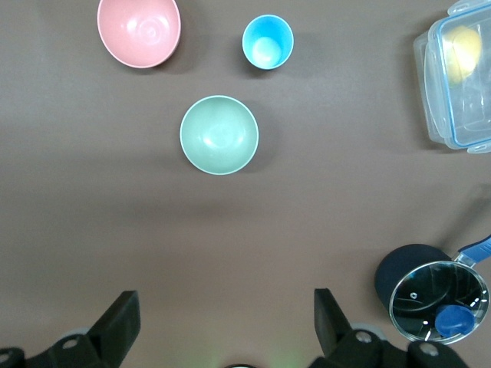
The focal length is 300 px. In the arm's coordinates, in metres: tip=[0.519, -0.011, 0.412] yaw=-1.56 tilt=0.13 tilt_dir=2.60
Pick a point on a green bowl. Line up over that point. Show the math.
Green bowl: at (219, 126)
Going straight down, the gripper lands at: (254, 167)
Error right in the picture ≈ -0.065 m
Error up in the picture ≈ 0.079 m
Picture right, in the arm's axes = (cos(yaw), sin(yaw)) = (cos(-1.56), sin(-1.56)) = (0.011, -1.000)
Picture up, in the arm's axes = (-sin(yaw), cos(yaw)) = (1.000, 0.011)
Move = error right * picture right + error up * picture up = -0.065 * (0.011, -1.000) + 0.079 * (1.000, 0.011) = (0.078, 0.066) m
New position = tip + move = (0.519, -0.011) + (0.078, 0.066) = (0.597, 0.055) m
Distance to move = sqrt(0.078^2 + 0.066^2) = 0.102 m
Lined up before moving (within 0.02 m)? 0.102 >= 0.02, so no
